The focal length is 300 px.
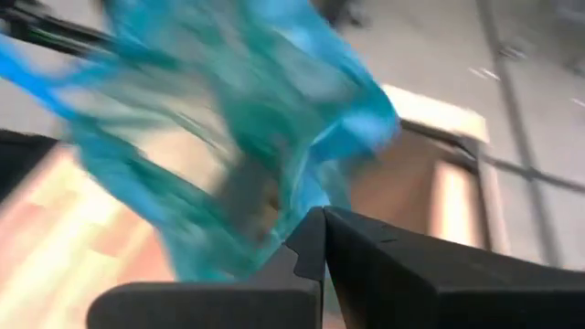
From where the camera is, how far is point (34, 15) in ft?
1.957

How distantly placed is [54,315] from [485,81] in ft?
8.572

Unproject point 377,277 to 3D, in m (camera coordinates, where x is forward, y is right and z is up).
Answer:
(0.057, 0.016, -0.022)

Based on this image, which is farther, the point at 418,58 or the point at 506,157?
the point at 418,58

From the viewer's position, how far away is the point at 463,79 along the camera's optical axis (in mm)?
2141

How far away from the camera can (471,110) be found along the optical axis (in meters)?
1.953

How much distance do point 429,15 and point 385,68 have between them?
101.9 centimetres

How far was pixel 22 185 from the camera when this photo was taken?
446 millimetres

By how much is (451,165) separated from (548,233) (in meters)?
1.364

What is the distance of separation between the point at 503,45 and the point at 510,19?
53.4 centimetres

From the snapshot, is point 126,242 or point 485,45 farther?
point 485,45

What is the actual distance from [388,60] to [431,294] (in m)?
2.320

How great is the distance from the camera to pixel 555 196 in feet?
5.344

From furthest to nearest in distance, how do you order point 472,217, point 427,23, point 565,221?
point 427,23
point 565,221
point 472,217

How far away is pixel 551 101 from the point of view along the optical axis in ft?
7.033

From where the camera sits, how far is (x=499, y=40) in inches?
99.78

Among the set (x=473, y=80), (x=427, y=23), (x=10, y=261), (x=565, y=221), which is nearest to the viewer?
(x=10, y=261)

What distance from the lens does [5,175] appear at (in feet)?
1.537

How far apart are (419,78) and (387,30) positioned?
564 millimetres

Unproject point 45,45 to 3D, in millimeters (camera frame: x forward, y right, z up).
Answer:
(611, -520, 254)

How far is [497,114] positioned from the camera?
1.962m

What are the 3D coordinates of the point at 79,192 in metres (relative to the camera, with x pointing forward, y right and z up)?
(0.452, -0.330, -0.040)

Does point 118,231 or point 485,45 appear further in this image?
point 485,45
